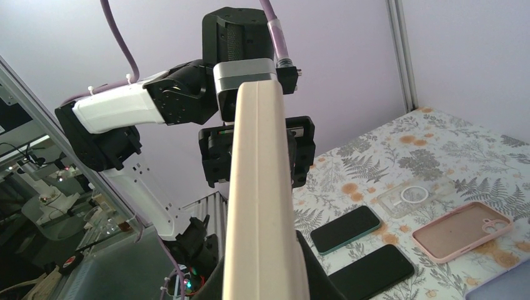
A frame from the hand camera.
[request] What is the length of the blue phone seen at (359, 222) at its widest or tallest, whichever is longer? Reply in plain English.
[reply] Estimated 147 mm.
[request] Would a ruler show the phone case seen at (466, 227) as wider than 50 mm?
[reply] Yes
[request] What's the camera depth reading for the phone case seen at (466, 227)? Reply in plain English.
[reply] The phone case seen at (466, 227) sits about 484 mm away.
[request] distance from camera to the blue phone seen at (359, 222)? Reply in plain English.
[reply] The depth is 586 mm.
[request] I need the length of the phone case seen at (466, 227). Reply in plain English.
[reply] Best guess, 155 mm.
